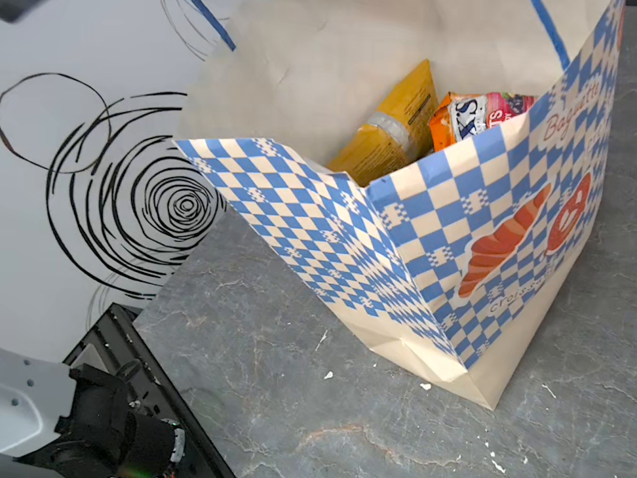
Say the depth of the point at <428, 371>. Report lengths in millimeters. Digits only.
350
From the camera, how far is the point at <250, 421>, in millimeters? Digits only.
505
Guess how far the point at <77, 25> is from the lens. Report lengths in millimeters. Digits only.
675
